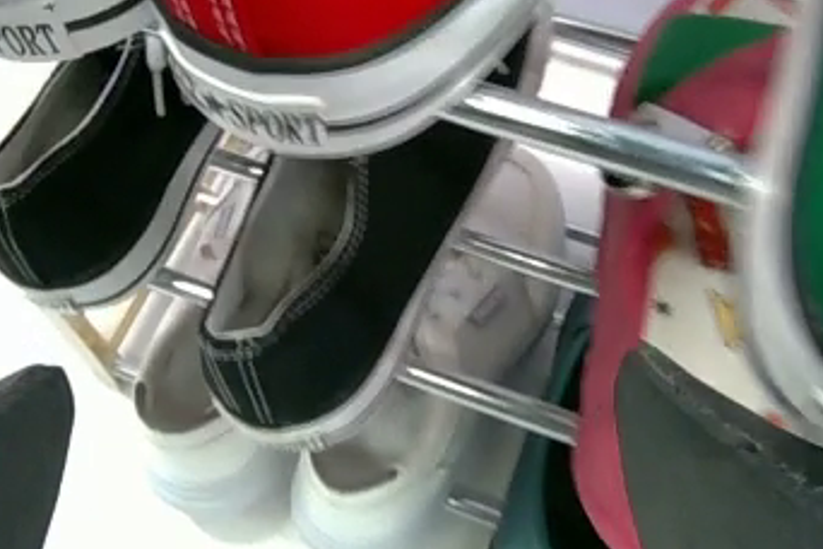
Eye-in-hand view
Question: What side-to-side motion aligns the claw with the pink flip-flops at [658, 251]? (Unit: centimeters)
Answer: Right 9.8 centimeters.

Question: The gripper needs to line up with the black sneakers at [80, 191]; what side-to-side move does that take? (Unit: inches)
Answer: Left 3.6 inches.

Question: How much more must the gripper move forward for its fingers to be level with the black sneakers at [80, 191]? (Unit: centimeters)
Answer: 13.9 centimeters.

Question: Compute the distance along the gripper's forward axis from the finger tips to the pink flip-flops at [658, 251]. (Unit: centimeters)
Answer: 11.8 centimeters.

